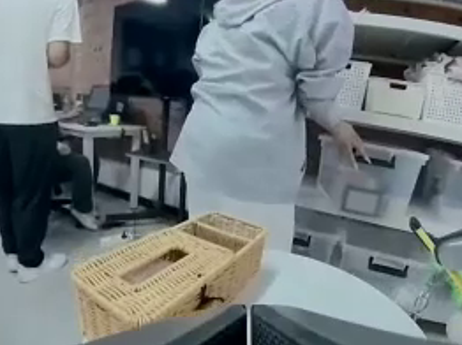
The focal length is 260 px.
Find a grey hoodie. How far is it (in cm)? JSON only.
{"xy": [275, 46], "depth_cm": 61.9}
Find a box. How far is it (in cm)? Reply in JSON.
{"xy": [388, 95], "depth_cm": 102.6}
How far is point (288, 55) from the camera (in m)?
0.621
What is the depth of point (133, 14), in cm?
167.4
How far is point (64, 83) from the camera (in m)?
2.760
